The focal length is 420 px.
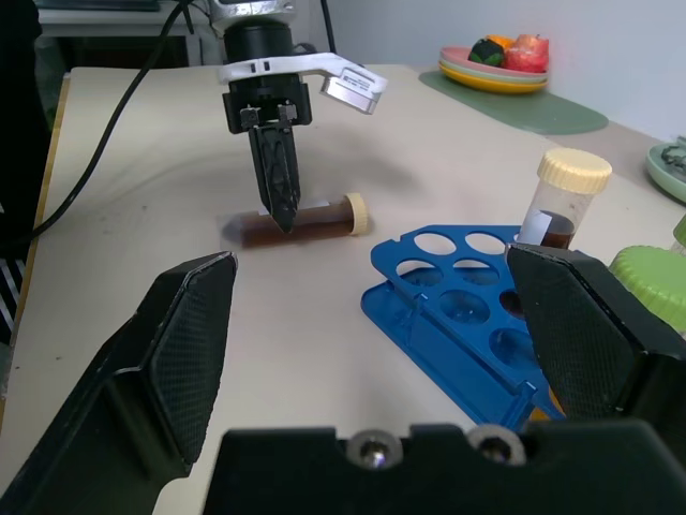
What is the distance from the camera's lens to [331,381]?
23.7cm

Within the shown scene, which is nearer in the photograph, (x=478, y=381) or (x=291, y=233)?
(x=478, y=381)

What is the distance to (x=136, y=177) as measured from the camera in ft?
1.28

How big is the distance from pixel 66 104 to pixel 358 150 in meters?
0.38

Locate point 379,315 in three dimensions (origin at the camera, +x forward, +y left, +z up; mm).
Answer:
(274, -25, -38)

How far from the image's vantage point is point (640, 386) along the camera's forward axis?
0.204ft

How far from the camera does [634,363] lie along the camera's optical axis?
6.1 cm

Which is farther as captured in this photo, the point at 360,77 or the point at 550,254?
the point at 360,77

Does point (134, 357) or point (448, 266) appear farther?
point (448, 266)

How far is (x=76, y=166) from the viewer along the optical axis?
0.40 meters

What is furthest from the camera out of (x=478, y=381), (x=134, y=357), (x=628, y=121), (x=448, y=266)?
(x=628, y=121)

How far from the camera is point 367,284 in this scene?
30.3 cm

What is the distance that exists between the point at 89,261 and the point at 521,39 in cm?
76.2

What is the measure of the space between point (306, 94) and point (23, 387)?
0.24 meters

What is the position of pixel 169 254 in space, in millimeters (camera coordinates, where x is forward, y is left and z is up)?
(308, 126, 2)

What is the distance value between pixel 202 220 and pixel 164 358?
29.8 cm

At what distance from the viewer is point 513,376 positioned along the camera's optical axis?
19.4 cm

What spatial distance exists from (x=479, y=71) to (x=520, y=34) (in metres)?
0.18

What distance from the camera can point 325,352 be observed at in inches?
9.96

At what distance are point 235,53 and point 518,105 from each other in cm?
55.7

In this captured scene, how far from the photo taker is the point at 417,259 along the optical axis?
10.34 inches

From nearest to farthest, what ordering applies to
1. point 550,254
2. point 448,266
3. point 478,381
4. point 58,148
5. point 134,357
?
point 134,357
point 550,254
point 478,381
point 448,266
point 58,148

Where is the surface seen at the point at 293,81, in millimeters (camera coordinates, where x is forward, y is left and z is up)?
(284, 33, 119)
